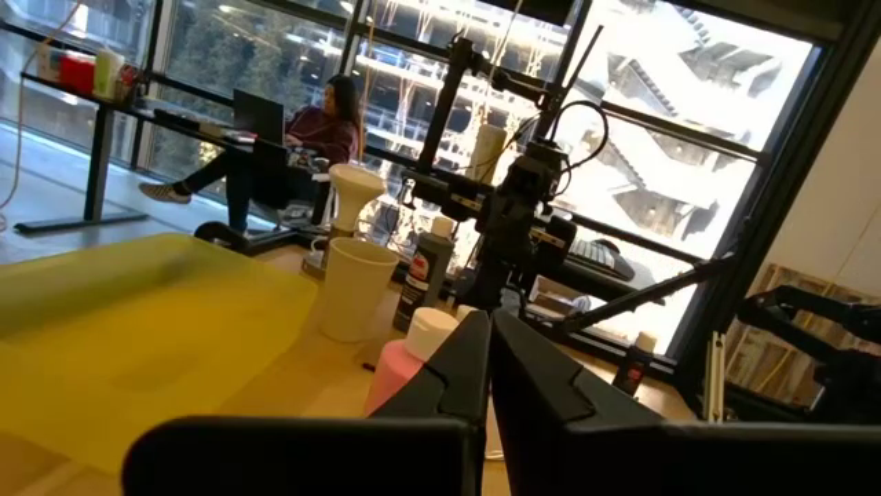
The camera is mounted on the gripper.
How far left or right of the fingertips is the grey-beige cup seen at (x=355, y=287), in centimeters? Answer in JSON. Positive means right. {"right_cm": -11.3}
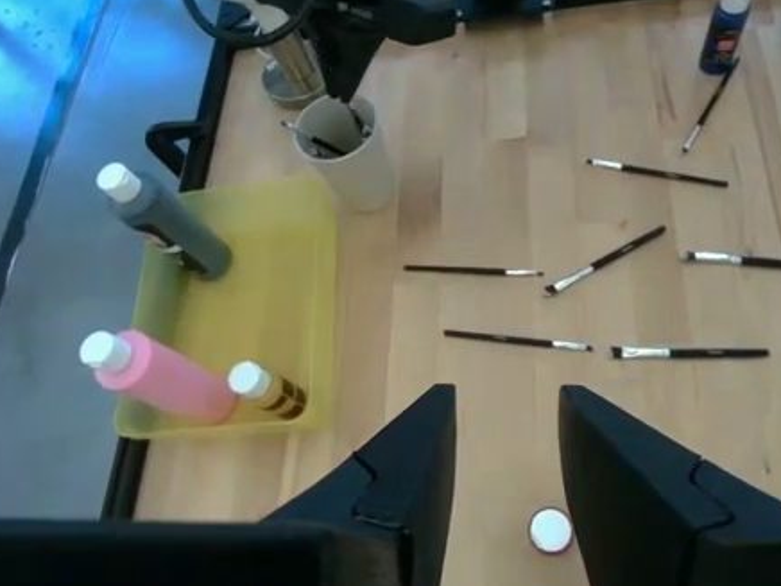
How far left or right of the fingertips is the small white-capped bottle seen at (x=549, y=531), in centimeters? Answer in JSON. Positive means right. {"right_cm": 5.5}
